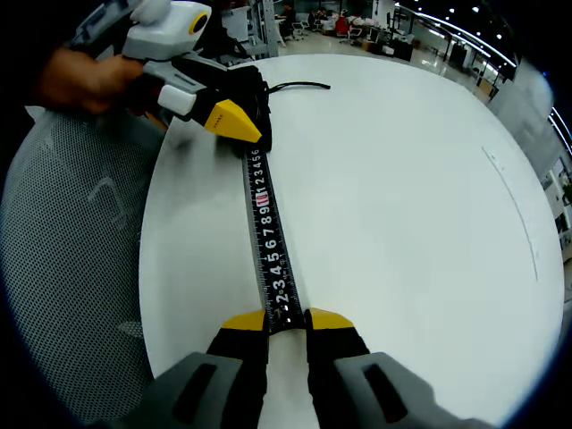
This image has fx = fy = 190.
Query: For my lab report, what is the width of the tape measure seen at x=277, y=283?
A. 2.3 cm B. 3.4 cm C. 7.1 cm D. 4.9 cm
Result: A
Query: Depth reading at the tape measure seen at x=277, y=283?
A. 19.0 cm B. 12.1 cm C. 29.9 cm
Result: B
